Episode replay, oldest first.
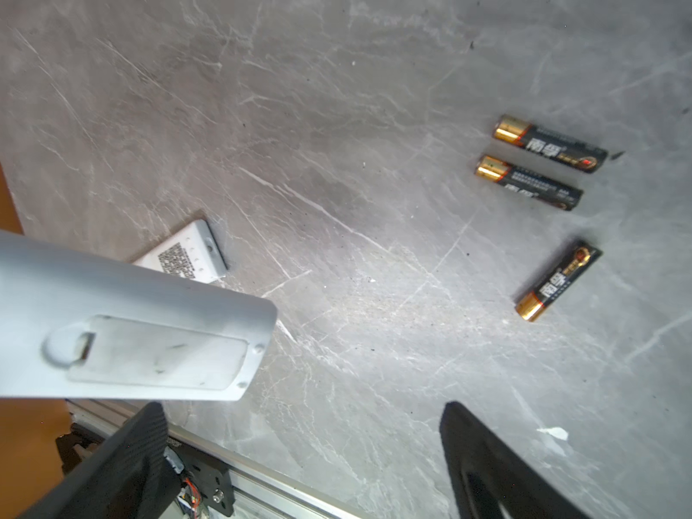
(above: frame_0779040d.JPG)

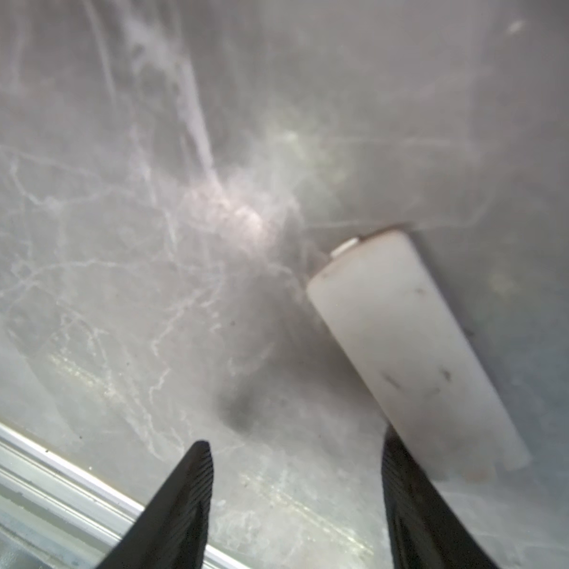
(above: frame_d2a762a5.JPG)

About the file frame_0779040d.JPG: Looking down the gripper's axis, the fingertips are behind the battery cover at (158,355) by 2.1 centimeters.
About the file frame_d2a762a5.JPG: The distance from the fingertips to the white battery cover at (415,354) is 4.8 centimeters.
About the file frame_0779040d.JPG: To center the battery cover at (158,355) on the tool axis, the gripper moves 5.5 centimeters left and 0.5 centimeters up.
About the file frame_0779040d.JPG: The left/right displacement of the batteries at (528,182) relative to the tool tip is 10.3 centimeters right.
